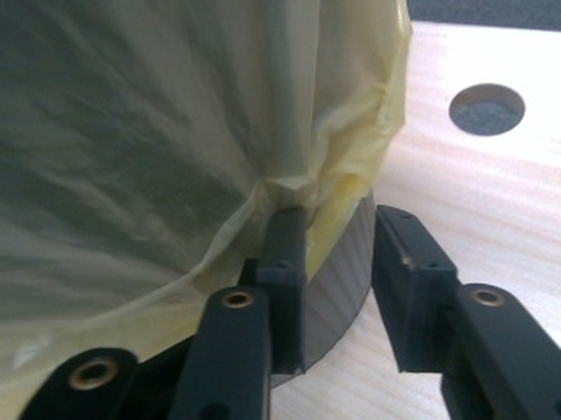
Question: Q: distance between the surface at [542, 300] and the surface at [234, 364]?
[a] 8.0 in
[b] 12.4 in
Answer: a

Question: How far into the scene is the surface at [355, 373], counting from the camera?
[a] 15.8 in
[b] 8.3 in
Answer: b

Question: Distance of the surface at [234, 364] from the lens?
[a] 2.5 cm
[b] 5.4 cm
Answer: b

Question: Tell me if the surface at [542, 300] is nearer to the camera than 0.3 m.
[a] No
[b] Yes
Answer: b

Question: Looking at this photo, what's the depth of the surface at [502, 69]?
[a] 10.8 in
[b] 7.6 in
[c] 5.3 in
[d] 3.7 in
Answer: a

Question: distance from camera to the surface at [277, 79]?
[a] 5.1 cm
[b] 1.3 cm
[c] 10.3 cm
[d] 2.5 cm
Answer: c

